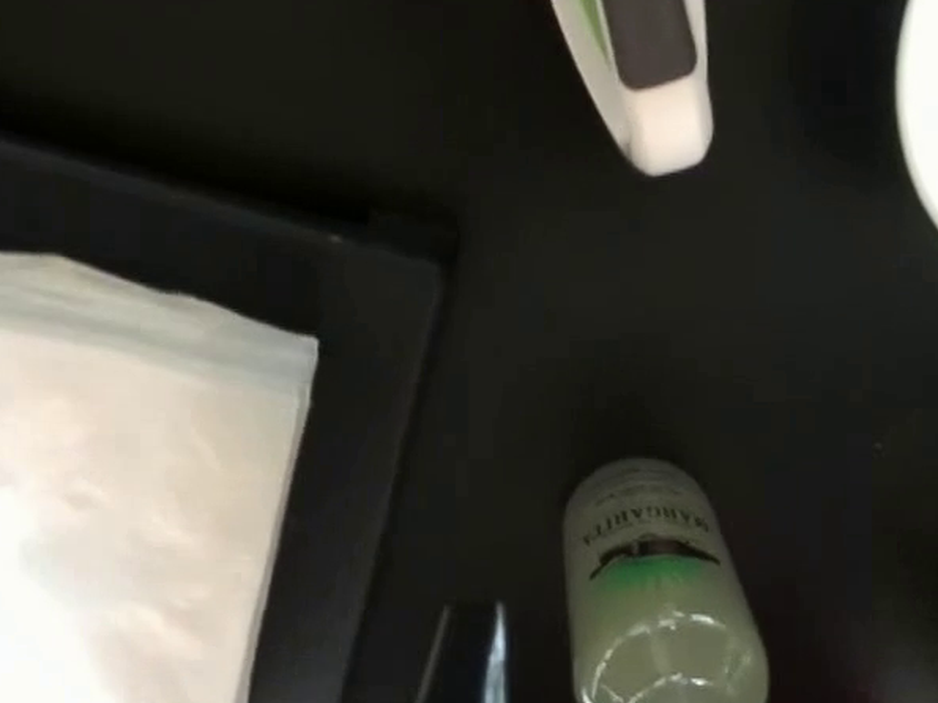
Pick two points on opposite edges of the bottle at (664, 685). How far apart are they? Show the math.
True size ≈ 4.6 cm
Edge pixels: (575, 692), (768, 677)
Size in the image = sqrt((768 - 575)^2 + (692 - 677)^2) = 194 px
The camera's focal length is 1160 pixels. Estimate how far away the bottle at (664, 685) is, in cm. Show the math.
Depth = focal length * true size / size in the image = 1160 * 4.6 / 194 = 27.5 cm
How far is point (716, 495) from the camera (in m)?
0.37
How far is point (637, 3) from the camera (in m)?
0.24
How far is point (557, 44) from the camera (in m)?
0.31
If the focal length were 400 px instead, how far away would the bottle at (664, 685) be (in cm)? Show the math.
Depth = focal length * true size / size in the image = 400 * 4.6 / 194 = 9.5 cm
